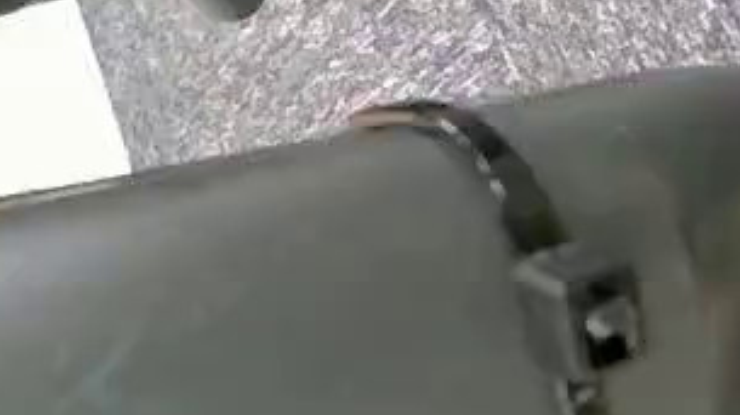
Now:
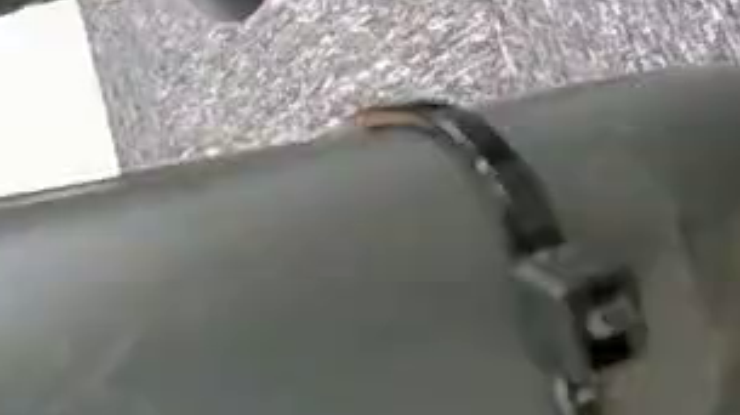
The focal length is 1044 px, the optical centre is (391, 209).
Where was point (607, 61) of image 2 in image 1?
[607, 59]
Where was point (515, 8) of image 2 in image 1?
[513, 15]
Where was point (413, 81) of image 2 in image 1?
[421, 95]
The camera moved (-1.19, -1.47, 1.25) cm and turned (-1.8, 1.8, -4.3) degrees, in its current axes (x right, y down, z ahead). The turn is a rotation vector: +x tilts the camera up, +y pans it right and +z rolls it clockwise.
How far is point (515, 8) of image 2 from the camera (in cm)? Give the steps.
In image 1: (513, 15)
Lens distortion: small
With the camera's turn undone = (513, 15) rotated by (1.8, -1.8, 4.3) degrees = (496, -10)
Shift in x = 496 - 515 = -19 px
Pixels from centre = 496 - 391 = 105 px
Depth = (focal length · move right - pixels from centre · move ahead) / shift = (1044 · (-1.19) - 105 · 1.25) / (-19) = (-1242.36 - 131.25) / (-19) = -1373.61 / (-19) = 72.3 cm
